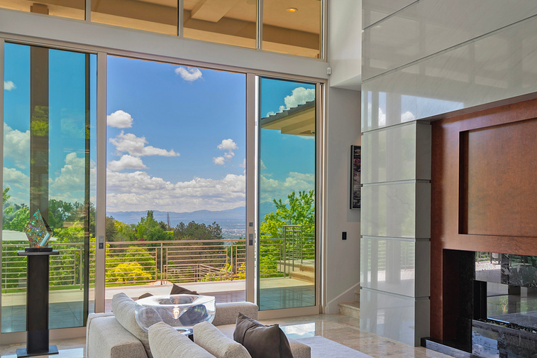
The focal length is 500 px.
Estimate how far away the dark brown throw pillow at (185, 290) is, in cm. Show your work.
Edges: (170, 292), (197, 292)
Actual size ≈ 21.4 cm
Apparent size = 197 - 170 = 27 px
Depth = focal length · actual size / apparent size = 500 · 21.4 / 27 = 396.3 cm
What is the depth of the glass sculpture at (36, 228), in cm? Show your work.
Edges: (30, 218), (46, 245)
Actual size ≈ 29.4 cm
Apparent size = √((46 - 30)² + (245 - 218)²) = 31 px
Depth = focal length · actual size / apparent size = 500 · 29.4 / 31 = 474.2 cm
